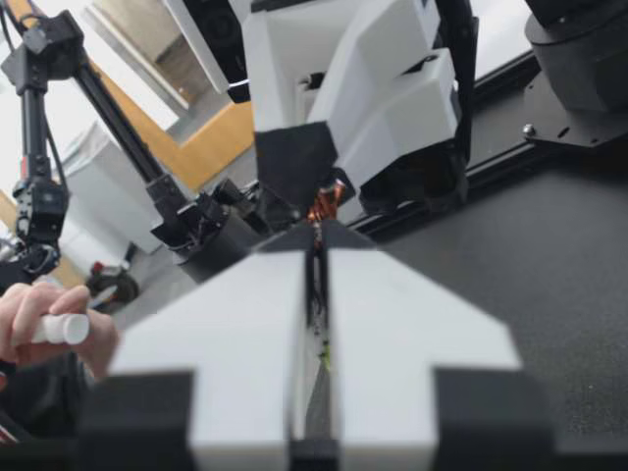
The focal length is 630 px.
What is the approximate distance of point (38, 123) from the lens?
80.7 centimetres

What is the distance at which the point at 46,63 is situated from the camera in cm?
81.0

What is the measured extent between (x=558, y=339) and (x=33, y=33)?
70.0cm

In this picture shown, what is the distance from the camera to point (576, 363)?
411 mm

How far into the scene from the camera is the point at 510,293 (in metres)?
0.50

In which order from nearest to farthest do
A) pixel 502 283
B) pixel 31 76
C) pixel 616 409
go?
pixel 616 409 < pixel 502 283 < pixel 31 76

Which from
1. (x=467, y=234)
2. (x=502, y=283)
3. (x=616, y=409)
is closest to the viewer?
(x=616, y=409)

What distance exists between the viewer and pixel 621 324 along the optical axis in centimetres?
41.1

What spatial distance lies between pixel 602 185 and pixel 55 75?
2.231ft

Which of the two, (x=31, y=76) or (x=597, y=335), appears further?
(x=31, y=76)

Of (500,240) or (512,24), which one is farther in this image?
(512,24)

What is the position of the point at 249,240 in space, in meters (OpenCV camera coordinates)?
(-0.085, -0.005, 0.871)

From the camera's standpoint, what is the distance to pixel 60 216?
2.760ft

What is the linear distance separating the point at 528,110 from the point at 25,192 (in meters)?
0.62

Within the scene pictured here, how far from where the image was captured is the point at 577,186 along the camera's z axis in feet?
1.80

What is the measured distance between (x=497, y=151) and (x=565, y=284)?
220 millimetres

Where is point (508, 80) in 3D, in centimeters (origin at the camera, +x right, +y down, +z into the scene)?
(25.0, -20.7, 79.0)

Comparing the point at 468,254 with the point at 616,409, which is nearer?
the point at 616,409

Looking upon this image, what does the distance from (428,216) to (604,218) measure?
21.2cm

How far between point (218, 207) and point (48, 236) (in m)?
0.23

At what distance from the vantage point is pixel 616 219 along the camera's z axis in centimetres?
48.7

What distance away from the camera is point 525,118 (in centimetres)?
69.6

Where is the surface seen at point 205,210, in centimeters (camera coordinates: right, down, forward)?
(-14.3, -4.6, 84.7)
